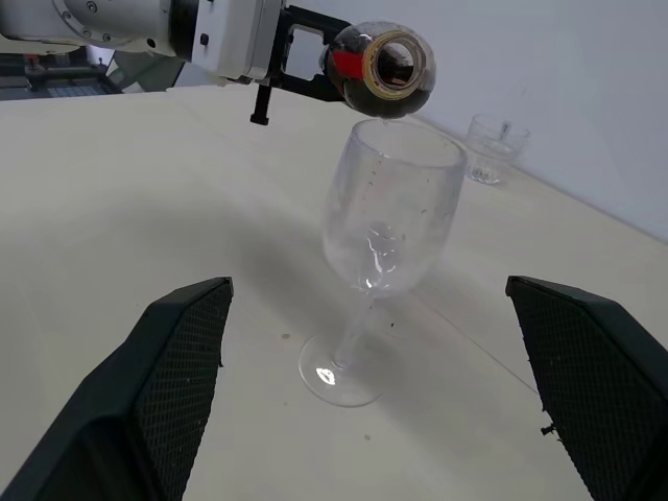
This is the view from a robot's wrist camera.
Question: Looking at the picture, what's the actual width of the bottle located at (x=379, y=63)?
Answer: approximately 5.9 centimeters

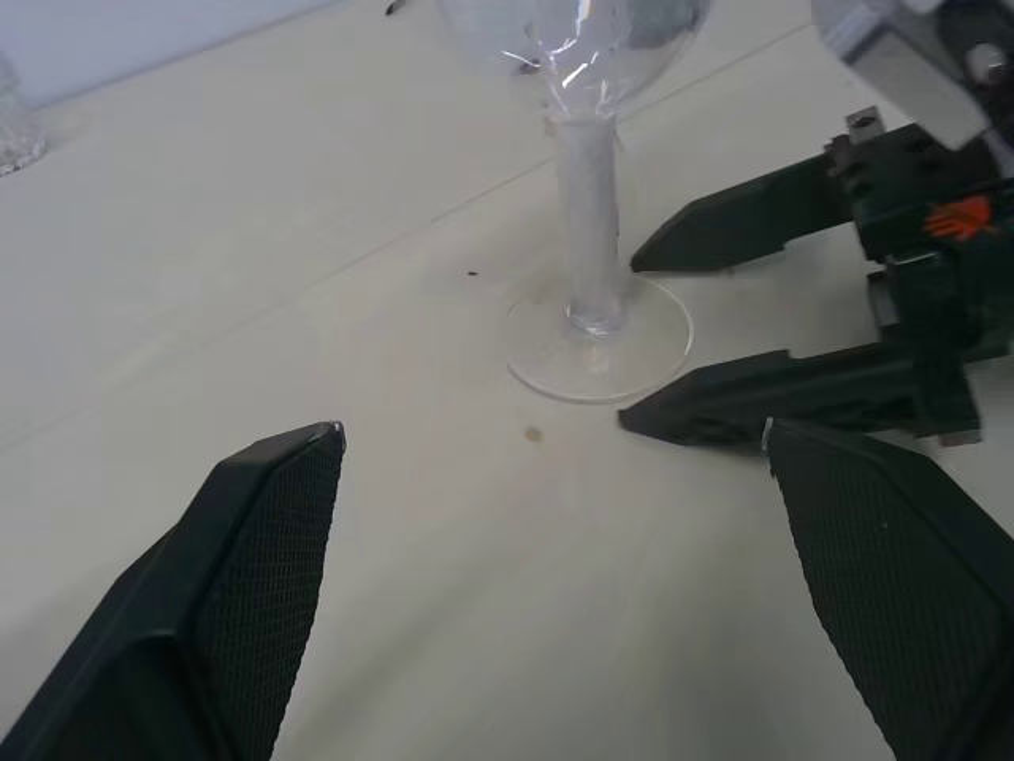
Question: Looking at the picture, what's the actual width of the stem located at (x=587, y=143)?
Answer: approximately 1.5 centimeters

